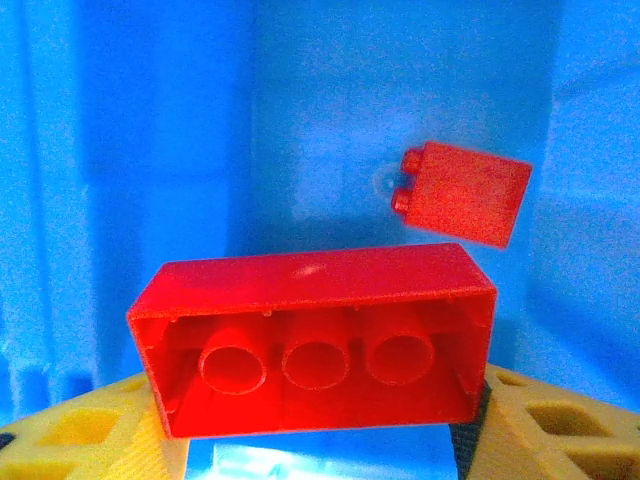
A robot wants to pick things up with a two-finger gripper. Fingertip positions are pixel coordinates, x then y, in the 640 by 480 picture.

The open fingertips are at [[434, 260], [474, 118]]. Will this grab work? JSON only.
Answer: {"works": true}

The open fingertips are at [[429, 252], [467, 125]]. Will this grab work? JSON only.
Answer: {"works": true}

